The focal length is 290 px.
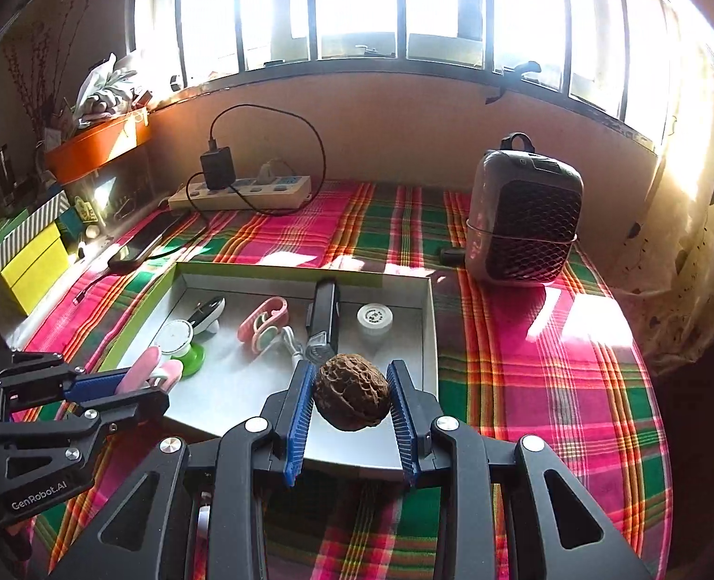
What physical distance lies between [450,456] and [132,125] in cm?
64.6

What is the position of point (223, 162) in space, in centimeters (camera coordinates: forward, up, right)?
(40.1, 20.9, -21.4)

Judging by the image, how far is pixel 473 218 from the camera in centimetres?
24.3

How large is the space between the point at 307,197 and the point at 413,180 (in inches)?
7.14

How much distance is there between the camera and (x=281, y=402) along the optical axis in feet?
0.296

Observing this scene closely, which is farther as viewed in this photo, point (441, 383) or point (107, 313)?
point (107, 313)

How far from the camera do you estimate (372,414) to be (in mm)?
97

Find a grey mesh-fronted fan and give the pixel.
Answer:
(524, 226)

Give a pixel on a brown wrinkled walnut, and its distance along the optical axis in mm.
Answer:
[352,393], 97 mm

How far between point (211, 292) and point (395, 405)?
0.761 feet

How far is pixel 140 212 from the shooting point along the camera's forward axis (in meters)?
0.462

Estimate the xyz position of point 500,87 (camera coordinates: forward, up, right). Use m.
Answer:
(0.321, 0.309, 0.222)

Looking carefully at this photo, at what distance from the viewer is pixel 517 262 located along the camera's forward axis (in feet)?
0.786

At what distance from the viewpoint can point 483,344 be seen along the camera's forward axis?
0.218 m

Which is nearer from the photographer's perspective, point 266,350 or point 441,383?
point 441,383

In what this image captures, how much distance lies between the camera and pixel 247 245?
1.057 ft

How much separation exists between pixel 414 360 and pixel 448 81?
15.80 inches

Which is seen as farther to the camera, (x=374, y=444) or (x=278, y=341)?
(x=278, y=341)

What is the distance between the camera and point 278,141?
451 mm
